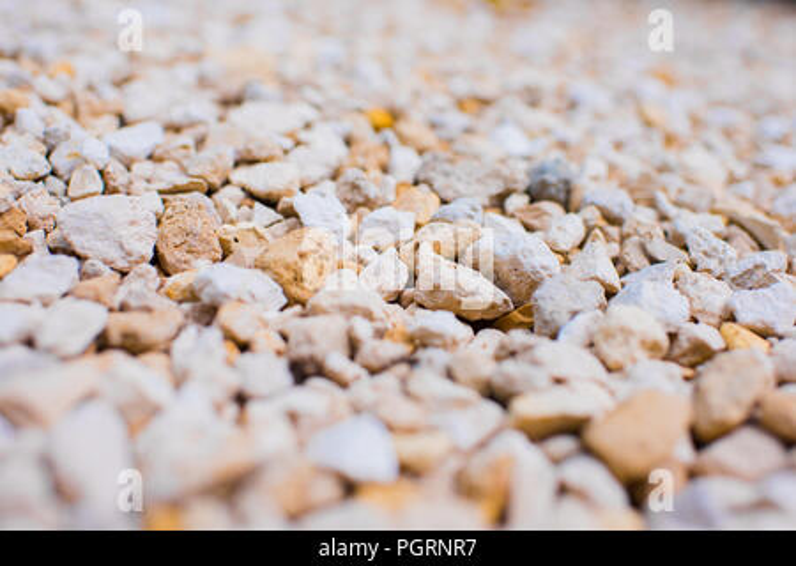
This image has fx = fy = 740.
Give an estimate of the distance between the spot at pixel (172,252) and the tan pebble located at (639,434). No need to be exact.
around 4 inches
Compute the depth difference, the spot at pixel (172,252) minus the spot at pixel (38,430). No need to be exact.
around 2 inches
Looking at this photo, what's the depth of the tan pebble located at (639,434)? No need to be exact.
around 5 inches
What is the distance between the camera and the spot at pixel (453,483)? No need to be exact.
around 5 inches
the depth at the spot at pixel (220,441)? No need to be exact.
around 5 inches
